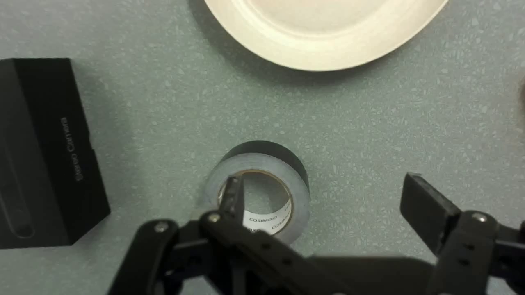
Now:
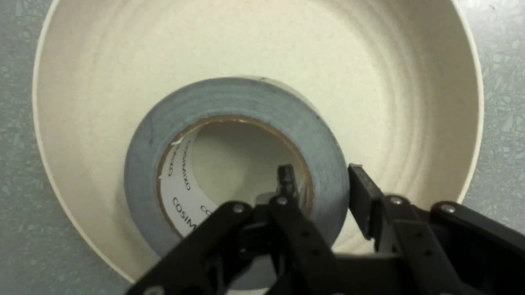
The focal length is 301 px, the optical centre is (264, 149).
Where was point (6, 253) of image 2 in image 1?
[194, 120]
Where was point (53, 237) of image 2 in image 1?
[220, 91]
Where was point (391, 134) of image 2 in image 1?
out of view
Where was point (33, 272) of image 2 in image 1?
[215, 126]
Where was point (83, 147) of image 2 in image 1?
out of view
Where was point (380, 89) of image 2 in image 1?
out of view
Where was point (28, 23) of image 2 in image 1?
out of view
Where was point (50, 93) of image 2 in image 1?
out of view
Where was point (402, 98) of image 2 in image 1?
out of view
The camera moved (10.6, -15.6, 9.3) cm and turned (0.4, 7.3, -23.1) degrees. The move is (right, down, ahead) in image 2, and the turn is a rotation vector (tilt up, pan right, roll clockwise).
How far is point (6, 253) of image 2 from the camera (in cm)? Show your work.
Same point in image 1: (194, 120)
Lens distortion: small
Corrected for the turn = (194, 120) rotated by (-0.4, -7.3, 23.1) degrees = (171, 87)
Disparity in y = 87 - 253 = -166 px
Pixels from centre = 87 - 149 = -62 px
Depth = (focal length * move down - pixels from centre * move ahead) / disparity = (301 * (-15.6) - (-62) * 9.3) / (-166) = (-4695.6 - (-576.6)) / (-166) = -4119 / (-166) = 24.8 cm
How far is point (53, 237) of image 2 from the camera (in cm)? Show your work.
Same point in image 1: (220, 91)
Lens distortion: small
Corrected for the turn = (220, 91) rotated by (-0.4, -7.3, 23.1) degrees = (208, 71)
Disparity in y = 71 - 237 = -166 px
Pixels from centre = 71 - 149 = -78 px
Depth = (focal length * move down - pixels from centre * move ahead) / disparity = (301 * (-15.6) - (-78) * 9.3) / (-166) = (-4695.6 - (-725.4)) / (-166) = -3970.2 / (-166) = 23.9 cm
